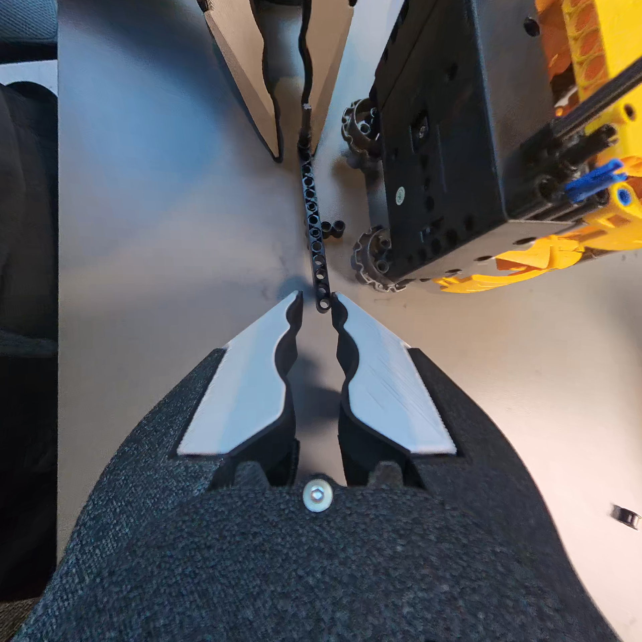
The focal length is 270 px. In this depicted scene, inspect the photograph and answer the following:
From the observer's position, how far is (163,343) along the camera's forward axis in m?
0.14

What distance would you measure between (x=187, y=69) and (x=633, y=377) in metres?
0.35

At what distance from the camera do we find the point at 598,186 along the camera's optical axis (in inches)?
2.52

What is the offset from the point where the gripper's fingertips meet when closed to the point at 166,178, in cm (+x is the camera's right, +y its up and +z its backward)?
(-9.2, 7.0, -0.7)

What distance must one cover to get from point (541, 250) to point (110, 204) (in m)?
0.22

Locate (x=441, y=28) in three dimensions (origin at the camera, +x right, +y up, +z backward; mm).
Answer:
(38, 93, -86)

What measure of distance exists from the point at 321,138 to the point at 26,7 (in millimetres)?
310

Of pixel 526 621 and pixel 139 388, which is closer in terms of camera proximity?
pixel 526 621

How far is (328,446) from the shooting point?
0.474 ft

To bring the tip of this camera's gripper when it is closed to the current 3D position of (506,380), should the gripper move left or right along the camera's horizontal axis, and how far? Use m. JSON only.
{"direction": "right", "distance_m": 0.113}

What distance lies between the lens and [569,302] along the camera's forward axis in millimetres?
181

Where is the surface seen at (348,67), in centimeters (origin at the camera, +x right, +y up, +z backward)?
(2.0, 18.0, -19.1)

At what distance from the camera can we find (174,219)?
0.16 meters

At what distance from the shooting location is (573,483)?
15.9 centimetres

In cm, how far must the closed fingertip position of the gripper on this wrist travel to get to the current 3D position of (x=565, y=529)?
19.2

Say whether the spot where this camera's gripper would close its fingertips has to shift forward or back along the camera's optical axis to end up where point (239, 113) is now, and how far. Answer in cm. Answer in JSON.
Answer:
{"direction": "forward", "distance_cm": 2.1}

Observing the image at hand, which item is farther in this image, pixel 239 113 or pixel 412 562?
pixel 239 113

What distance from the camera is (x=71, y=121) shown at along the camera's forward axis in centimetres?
15.7

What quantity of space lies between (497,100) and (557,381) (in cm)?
17.0

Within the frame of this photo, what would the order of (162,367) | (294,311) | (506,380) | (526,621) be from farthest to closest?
(506,380)
(162,367)
(294,311)
(526,621)

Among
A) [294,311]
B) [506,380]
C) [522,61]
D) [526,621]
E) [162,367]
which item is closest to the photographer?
[526,621]

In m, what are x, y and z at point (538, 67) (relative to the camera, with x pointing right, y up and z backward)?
(0.061, 0.071, -0.075)

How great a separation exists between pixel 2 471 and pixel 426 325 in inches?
8.73

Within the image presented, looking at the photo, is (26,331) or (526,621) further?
(26,331)

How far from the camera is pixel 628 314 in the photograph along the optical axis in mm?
185

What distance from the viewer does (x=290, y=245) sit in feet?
0.53

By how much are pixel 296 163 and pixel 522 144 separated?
5.24 inches
